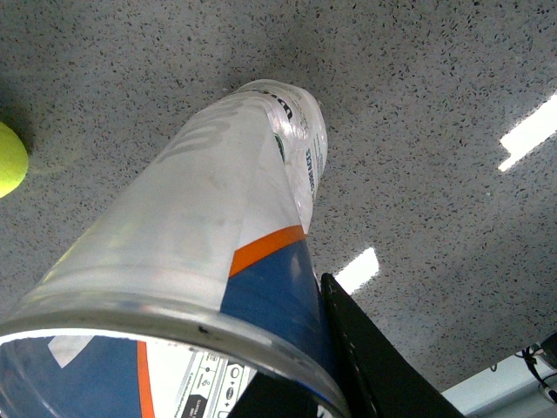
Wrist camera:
How far does the camera sit from the tennis can at column 218, row 209?

7.4cm

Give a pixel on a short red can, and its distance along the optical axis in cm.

no short red can in view

